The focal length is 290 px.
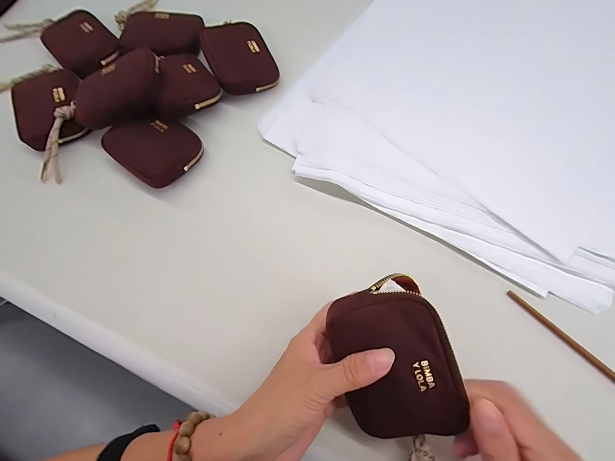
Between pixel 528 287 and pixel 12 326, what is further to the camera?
pixel 12 326

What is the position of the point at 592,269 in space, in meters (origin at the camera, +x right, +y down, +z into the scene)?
(0.282, 0.039, 0.290)

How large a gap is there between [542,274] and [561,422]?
13.7cm

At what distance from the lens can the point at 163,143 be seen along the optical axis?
1.132ft

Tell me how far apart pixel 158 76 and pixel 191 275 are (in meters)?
0.38

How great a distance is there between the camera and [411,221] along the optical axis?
1.049ft

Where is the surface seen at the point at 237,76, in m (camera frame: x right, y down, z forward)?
(-0.089, -0.196, 0.371)

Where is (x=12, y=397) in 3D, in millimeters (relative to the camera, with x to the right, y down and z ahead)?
(-1251, 707, 1241)

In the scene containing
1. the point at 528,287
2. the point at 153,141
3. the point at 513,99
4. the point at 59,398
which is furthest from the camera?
the point at 59,398

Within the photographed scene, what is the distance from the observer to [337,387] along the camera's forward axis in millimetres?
196

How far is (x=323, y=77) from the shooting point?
0.40 m

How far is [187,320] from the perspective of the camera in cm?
63.5

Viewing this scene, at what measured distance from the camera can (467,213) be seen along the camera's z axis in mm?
315

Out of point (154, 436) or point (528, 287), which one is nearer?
point (154, 436)

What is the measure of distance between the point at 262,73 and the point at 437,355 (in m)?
0.38

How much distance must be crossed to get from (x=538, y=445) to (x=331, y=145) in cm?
31.0

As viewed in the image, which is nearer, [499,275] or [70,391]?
[499,275]

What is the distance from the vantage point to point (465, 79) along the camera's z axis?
1.429ft

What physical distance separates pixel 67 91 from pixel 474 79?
564mm

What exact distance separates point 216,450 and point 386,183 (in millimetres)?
283

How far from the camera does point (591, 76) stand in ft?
1.35

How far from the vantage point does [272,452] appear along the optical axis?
0.19m

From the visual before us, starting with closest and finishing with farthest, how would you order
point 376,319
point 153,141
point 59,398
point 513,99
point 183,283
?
point 376,319 < point 153,141 < point 513,99 < point 183,283 < point 59,398
